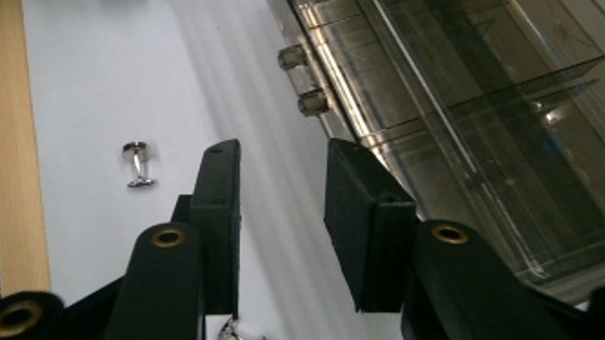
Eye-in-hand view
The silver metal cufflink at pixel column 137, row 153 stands 1.7 cm high.
